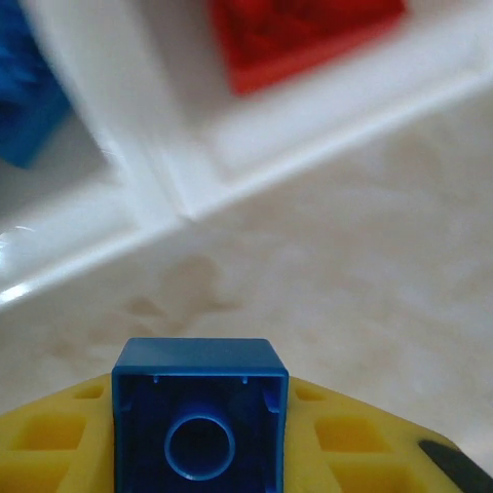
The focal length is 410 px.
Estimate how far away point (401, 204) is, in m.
0.158
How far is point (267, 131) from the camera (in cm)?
12.3
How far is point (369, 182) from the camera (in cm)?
16.0
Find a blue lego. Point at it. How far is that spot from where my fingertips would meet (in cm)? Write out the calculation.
Where the fingertips would meet: pixel (199, 397), depth ~ 9.4 cm
Blue lego: pixel (200, 403), depth ~ 7.0 cm
Forward = object depth - fingertip depth = 7.0 - 9.4 = -2.4 cm
Right of the fingertips ~ 0.0 cm
Down from the fingertips ~ -0.8 cm
Distance = sqrt(forward**2 + right**2 + down**2) = sqrt((-2.4)**2 + 0.0**2 + (-0.8)**2) = 2.5 cm
